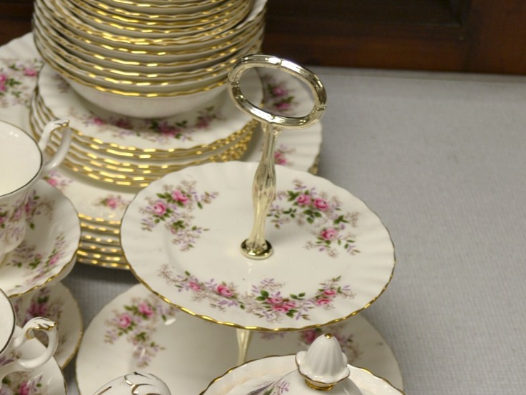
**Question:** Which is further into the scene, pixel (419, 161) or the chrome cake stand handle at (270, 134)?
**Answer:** pixel (419, 161)

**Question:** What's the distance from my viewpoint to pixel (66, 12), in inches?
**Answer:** 45.3

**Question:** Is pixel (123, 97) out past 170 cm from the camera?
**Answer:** No

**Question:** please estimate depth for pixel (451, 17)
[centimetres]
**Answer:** 140.8

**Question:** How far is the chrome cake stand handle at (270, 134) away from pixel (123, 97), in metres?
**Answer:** 0.148

